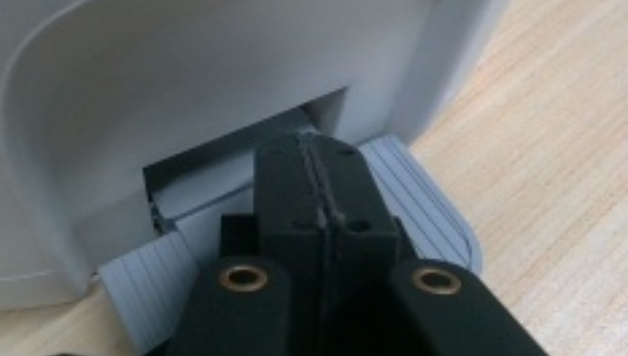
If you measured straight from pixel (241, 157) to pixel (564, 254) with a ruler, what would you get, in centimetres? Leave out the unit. 7.5
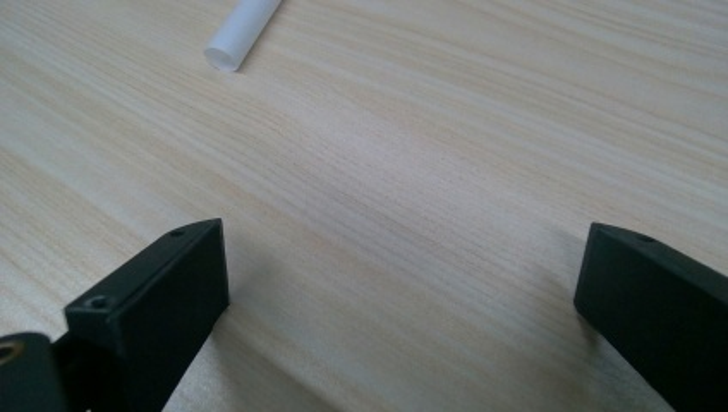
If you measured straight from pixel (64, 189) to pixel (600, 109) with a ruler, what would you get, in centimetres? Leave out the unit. 17.9
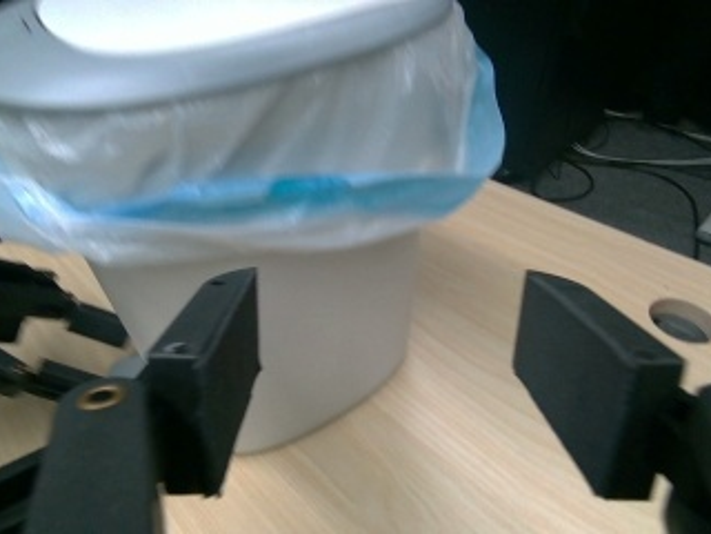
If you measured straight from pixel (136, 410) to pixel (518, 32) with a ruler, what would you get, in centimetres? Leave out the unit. 162.3
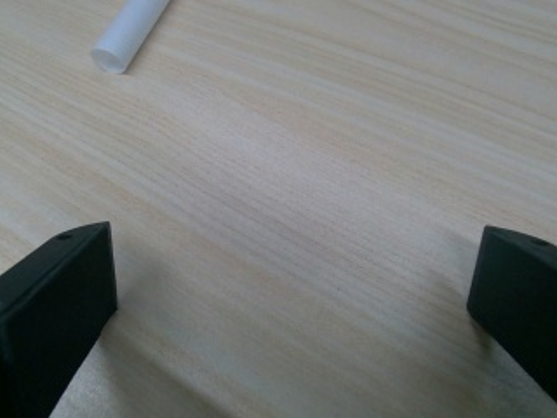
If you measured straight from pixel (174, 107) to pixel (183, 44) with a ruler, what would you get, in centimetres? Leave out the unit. 3.1
